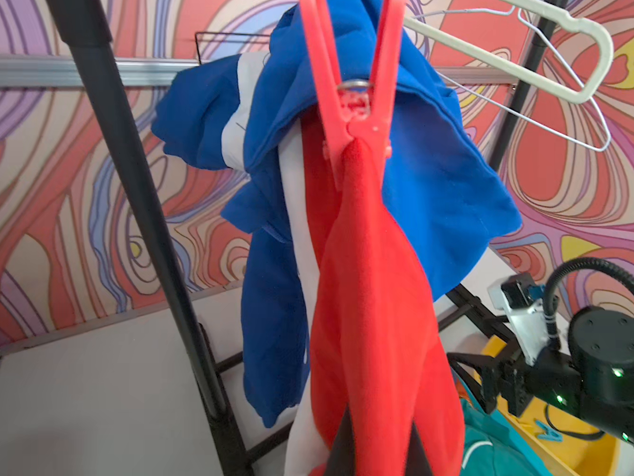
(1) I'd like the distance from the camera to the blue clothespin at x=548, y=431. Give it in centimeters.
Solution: 54.0 cm
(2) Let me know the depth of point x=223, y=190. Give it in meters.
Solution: 0.701 m
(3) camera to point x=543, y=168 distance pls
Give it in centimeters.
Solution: 76.1 cm
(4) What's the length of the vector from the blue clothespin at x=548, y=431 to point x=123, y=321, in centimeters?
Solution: 86.3 cm
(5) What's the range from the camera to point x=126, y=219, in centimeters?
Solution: 66.5 cm
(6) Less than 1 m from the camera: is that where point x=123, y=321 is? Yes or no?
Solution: yes
